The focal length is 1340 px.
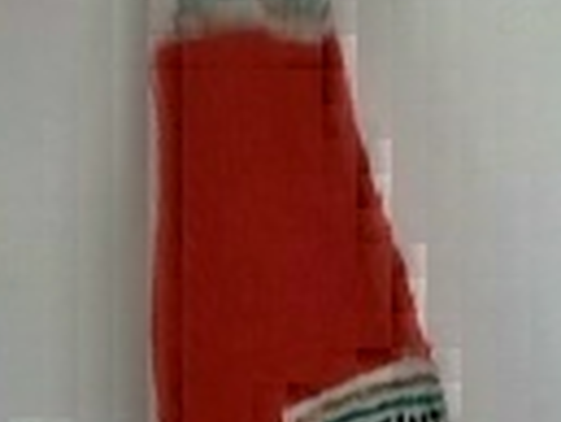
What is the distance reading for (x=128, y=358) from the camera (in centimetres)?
28.7

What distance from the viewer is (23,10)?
11.52 inches

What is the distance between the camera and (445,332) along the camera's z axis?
299mm

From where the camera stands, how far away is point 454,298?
29.9 centimetres

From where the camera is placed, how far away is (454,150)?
0.30 meters

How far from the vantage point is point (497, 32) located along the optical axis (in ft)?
1.01

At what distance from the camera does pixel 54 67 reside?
293 millimetres

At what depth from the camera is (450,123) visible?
30.3 cm

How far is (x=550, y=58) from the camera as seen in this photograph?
309 mm
